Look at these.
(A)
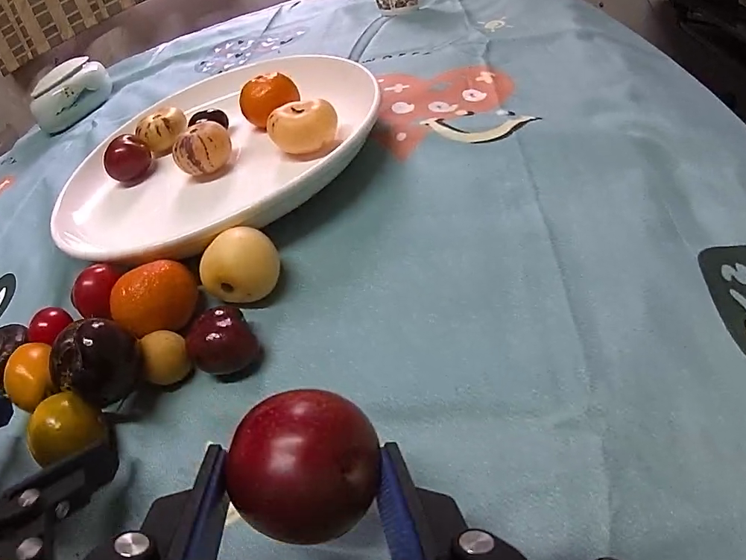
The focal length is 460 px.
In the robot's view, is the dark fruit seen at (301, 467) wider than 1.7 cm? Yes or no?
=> Yes.
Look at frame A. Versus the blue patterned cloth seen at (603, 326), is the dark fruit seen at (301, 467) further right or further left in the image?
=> Left.
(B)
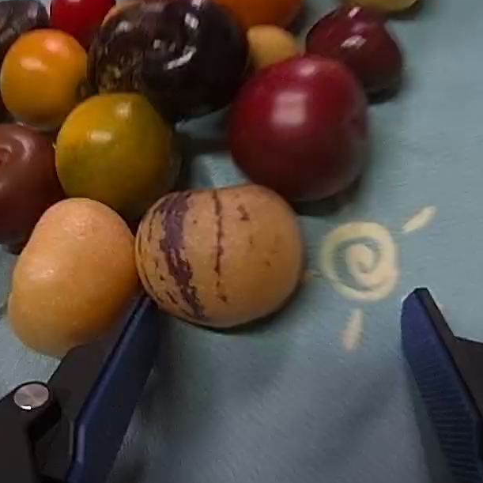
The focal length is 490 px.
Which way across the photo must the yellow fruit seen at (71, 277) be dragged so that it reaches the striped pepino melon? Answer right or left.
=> Right.
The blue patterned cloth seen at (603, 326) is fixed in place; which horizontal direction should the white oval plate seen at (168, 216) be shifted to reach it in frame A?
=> Right.
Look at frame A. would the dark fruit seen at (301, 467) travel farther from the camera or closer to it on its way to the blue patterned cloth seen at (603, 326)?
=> Farther.
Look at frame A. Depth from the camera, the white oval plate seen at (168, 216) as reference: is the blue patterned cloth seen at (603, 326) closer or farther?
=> Closer.
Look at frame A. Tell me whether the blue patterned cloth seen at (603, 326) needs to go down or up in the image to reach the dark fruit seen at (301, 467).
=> Down.
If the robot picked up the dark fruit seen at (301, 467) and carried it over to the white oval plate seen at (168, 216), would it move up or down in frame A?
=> Up.
